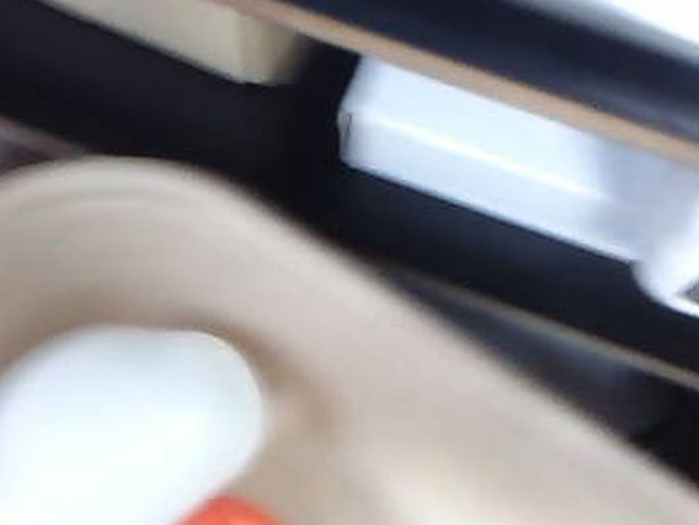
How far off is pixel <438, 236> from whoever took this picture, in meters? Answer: 0.165 meters.
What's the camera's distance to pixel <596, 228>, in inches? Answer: 6.2 inches.
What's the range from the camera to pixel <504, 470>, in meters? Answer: 0.168 meters.
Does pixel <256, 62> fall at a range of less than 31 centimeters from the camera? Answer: Yes.
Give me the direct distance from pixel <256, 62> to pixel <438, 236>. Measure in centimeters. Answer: 4.6 centimeters.
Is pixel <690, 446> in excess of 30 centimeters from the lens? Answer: No.
